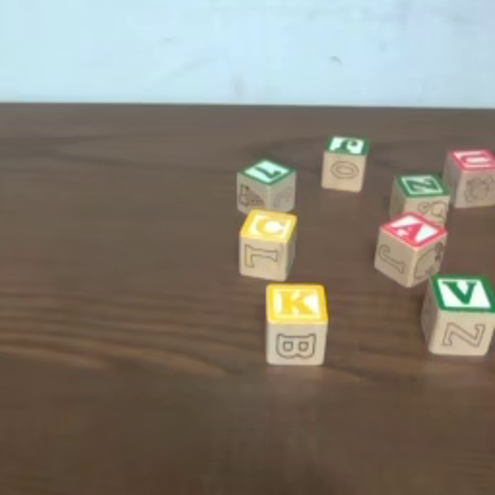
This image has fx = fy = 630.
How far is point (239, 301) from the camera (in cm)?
37.1
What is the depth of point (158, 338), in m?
0.35
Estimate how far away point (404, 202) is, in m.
0.41
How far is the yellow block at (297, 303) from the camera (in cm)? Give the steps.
Actual span ≈ 2.9 cm
Edge pixels: (266, 303), (325, 303)
Apparent span = 325 - 266 = 59 px
Distance from the camera = focal length × actual span / apparent span = 630 × 2.9 / 59 = 31.0 cm
